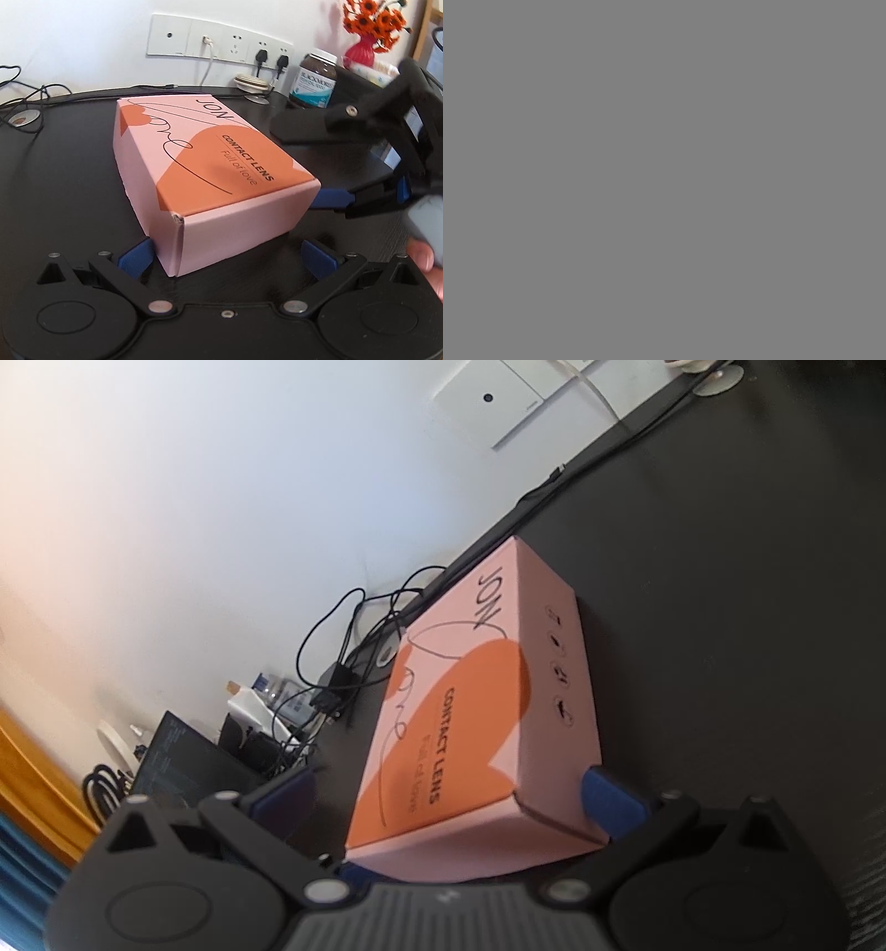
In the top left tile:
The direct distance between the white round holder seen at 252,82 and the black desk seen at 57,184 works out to 18.6 in.
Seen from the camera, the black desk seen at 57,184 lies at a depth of 7.3 in.
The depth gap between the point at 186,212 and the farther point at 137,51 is 10.9 in.
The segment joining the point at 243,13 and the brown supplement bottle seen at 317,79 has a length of 9.5 in.
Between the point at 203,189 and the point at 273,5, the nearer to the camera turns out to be the point at 203,189.
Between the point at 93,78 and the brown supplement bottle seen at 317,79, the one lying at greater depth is the brown supplement bottle seen at 317,79.
